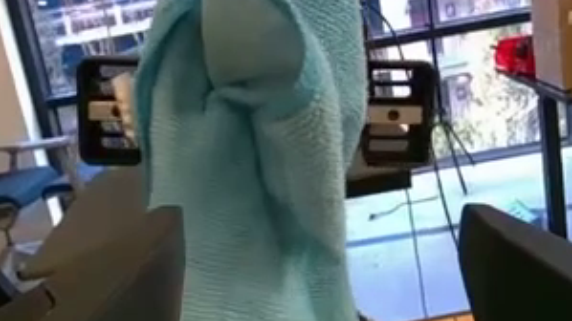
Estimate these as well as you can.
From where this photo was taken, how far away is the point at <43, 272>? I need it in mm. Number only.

1136

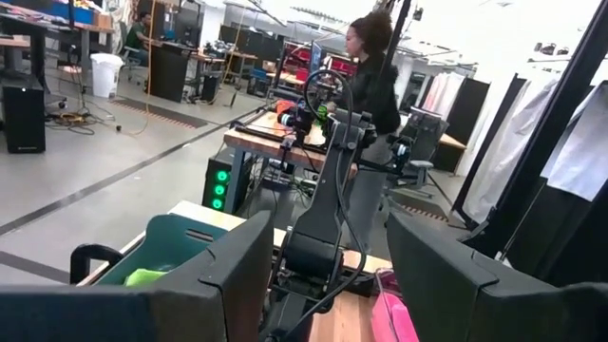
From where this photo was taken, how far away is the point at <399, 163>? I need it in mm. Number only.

1826

